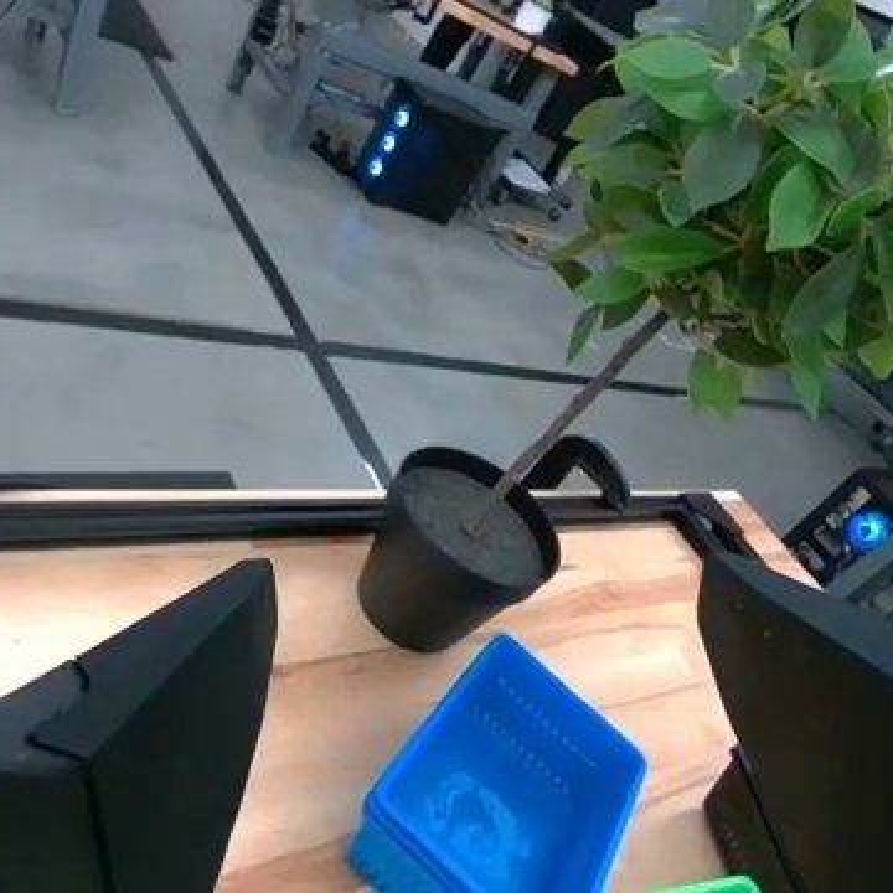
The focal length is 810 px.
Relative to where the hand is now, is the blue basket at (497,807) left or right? Right
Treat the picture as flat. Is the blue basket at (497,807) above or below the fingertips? Below
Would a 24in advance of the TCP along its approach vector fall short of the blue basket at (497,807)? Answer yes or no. No
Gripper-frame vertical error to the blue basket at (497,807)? 11.6in down
